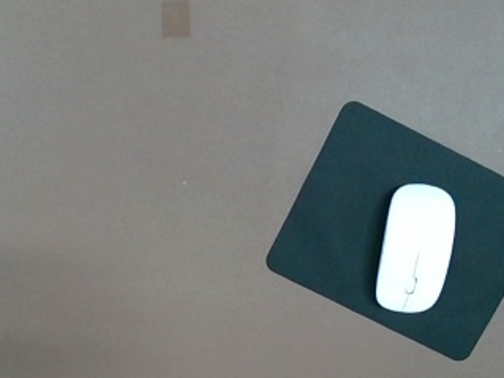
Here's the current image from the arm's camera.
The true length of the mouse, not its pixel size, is eleven centimetres.
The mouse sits fifty-three centimetres from the camera.
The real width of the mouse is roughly six centimetres.
